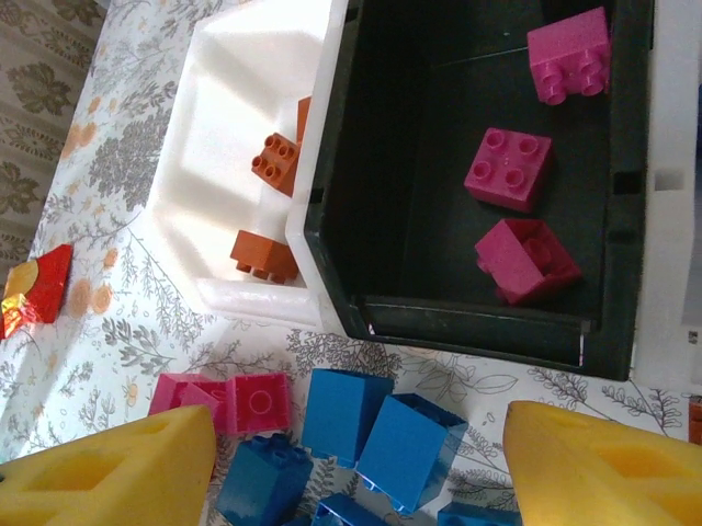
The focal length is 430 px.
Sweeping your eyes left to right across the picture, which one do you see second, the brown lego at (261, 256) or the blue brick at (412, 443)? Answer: the blue brick
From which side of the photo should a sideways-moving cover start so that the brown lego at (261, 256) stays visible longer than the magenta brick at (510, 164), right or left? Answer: right
